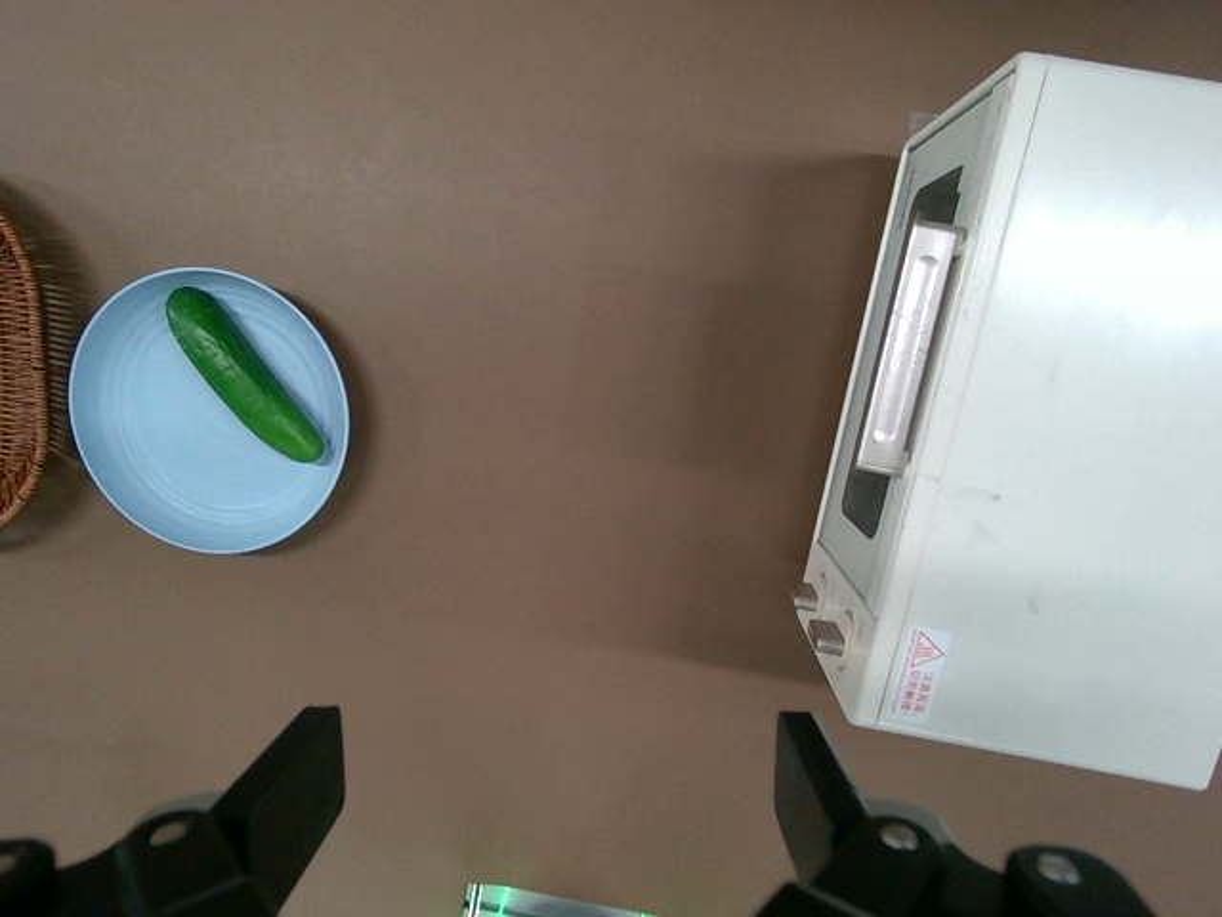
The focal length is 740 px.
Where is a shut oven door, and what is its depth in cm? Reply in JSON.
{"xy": [896, 363], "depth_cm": 38.8}
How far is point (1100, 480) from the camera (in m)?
0.38
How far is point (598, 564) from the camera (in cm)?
61.2
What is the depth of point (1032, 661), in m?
0.40
